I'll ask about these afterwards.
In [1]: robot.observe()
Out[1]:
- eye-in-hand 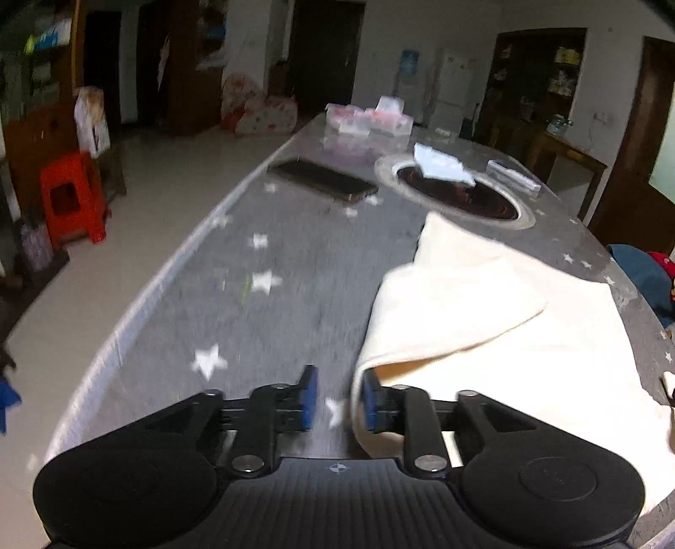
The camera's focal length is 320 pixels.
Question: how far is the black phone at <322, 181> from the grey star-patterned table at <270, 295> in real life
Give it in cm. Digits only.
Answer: 23.8

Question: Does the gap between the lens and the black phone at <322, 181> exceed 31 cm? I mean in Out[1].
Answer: Yes.

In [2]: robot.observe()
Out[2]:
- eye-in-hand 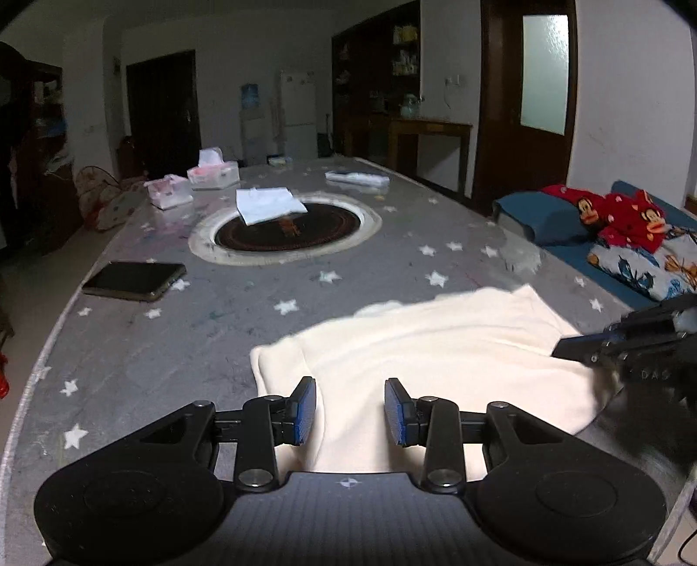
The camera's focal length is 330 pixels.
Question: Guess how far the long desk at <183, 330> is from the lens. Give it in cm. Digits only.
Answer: 26.3

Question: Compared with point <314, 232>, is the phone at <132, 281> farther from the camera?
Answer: No.

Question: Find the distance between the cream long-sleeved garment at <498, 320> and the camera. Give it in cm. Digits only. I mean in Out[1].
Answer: 23.8

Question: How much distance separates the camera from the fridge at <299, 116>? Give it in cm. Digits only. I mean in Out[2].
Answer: 387.8

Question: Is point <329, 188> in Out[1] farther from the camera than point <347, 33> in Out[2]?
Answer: No.

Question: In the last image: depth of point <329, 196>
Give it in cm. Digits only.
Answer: 56.6

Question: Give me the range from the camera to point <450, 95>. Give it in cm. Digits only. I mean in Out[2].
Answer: 232.5

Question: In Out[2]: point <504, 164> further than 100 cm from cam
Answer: Yes.

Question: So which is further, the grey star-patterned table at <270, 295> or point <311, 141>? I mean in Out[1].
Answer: point <311, 141>

